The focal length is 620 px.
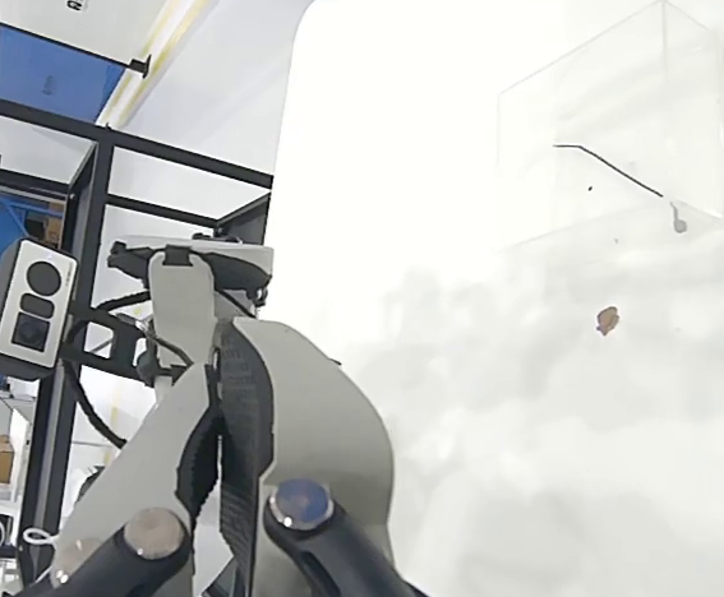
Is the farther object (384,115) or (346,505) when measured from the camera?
(384,115)

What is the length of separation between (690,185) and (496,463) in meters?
0.178

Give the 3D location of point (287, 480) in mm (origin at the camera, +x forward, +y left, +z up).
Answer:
(88, 11, -27)

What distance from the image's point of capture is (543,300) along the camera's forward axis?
1.216ft

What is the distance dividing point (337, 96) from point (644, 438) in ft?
1.439

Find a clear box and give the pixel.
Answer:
(618, 120)

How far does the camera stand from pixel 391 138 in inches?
20.90

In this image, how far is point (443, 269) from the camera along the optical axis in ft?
1.462

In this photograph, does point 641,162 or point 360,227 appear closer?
point 641,162

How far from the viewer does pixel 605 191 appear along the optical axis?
1.151 ft

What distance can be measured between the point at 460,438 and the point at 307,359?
315mm

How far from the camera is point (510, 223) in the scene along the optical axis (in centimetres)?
40.3

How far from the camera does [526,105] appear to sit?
410 mm

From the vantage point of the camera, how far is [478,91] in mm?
451

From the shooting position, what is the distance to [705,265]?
11.86 inches

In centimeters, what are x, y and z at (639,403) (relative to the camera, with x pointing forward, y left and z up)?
(31.3, -12.8, -5.1)

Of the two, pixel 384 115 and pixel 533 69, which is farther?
pixel 384 115

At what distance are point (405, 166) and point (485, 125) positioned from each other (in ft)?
0.274
